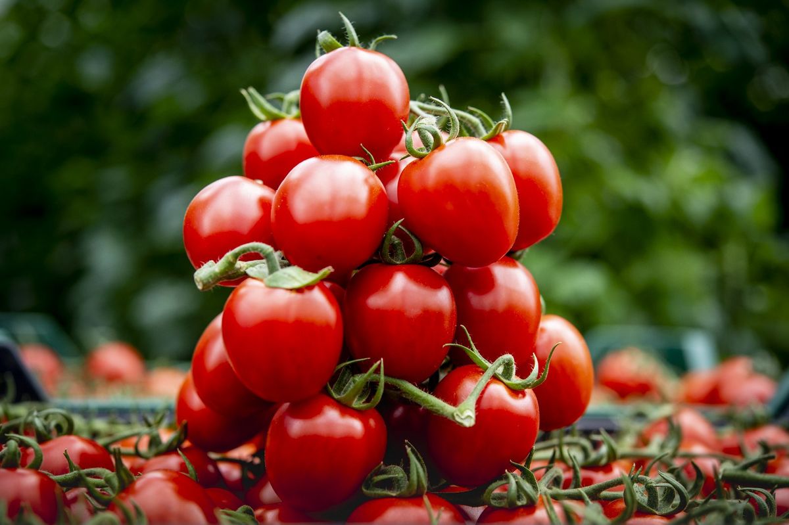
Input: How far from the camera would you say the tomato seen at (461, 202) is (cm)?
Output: 34.7
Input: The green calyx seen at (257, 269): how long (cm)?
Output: 4.1
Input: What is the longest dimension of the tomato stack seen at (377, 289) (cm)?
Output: 15.8
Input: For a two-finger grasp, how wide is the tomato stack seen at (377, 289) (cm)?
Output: 10.7
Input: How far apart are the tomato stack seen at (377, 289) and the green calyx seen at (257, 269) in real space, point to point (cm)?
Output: 3.8
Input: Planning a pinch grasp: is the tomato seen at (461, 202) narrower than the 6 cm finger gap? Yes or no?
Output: yes
